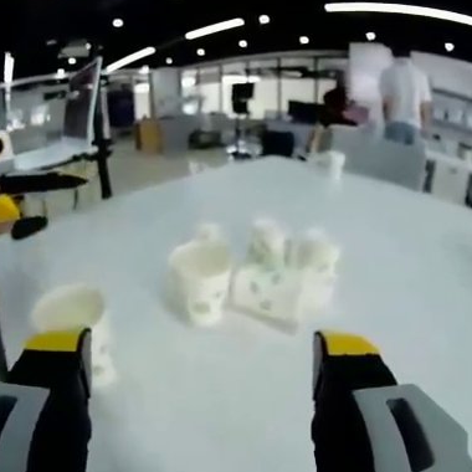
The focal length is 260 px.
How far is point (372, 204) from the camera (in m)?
0.63
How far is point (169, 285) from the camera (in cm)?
36.9
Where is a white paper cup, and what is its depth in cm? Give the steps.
Position in the image: (201, 262)
Edges: (200, 240), (200, 324)
Size in pixels = 324 - 240 = 84 px
Actual size: about 10.1 cm
Distance from the camera = focal length * actual size / size in pixels = 260 * 10.1 / 84 = 31.3 cm
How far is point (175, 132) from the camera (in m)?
5.35
